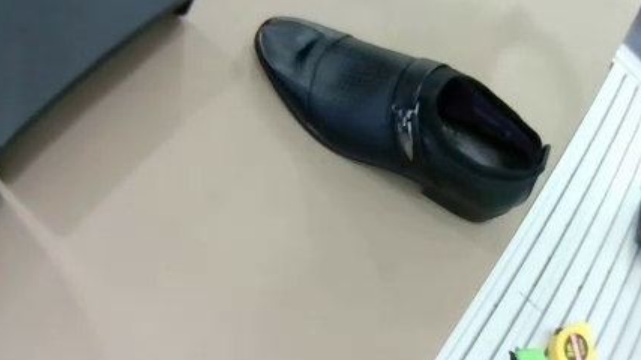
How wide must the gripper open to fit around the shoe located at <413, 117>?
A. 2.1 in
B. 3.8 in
B.
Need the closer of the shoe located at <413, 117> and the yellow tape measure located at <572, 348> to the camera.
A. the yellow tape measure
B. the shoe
B.
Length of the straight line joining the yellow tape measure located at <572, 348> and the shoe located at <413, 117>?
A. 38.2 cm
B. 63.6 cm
A.
